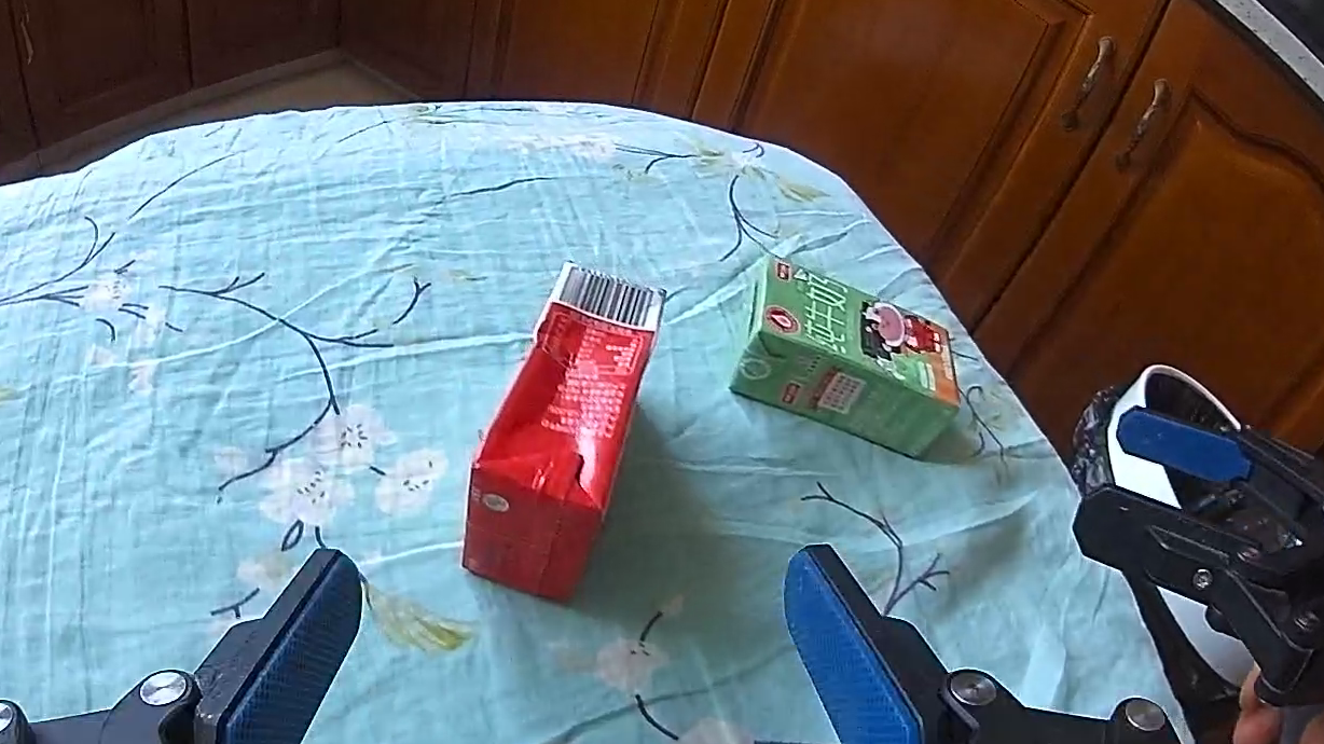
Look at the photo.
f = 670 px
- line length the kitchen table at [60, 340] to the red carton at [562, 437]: 18.3 centimetres.
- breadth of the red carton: 3.0 centimetres.
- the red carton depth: 14.7 centimetres.
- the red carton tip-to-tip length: 9.0 centimetres.
